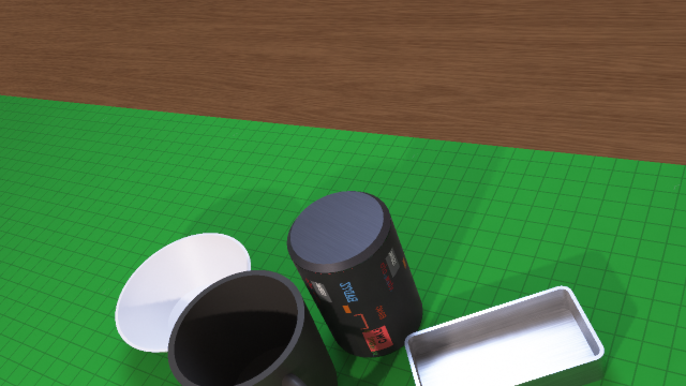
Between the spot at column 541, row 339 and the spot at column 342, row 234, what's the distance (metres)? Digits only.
0.16

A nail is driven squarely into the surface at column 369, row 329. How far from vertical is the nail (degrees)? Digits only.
90

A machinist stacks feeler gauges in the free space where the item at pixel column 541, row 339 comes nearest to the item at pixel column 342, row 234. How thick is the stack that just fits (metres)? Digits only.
0.01

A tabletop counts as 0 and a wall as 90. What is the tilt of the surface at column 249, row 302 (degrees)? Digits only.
87

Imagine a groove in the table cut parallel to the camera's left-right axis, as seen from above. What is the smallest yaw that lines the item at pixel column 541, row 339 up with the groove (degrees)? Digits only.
10

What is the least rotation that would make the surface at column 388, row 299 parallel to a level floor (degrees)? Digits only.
90

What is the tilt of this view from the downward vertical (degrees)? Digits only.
49

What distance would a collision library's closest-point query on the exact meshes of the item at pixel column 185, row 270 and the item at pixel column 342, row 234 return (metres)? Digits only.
0.06

